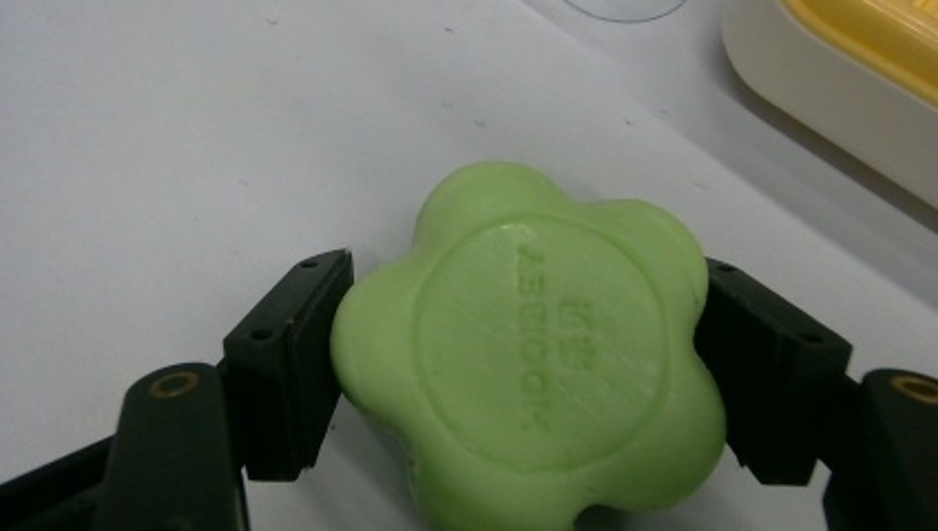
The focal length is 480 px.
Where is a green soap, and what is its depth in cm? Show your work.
Location: (512, 337)
Edge pixels: (334, 369), (694, 325)
Apparent size = sqrt((694 - 334)^2 + (369 - 325)^2) = 363 px
Actual size: about 5.0 cm
Depth = focal length * actual size / apparent size = 480 * 5.0 / 363 = 6.6 cm
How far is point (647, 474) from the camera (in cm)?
6.1
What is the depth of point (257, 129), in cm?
12.0
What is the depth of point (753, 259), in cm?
11.2
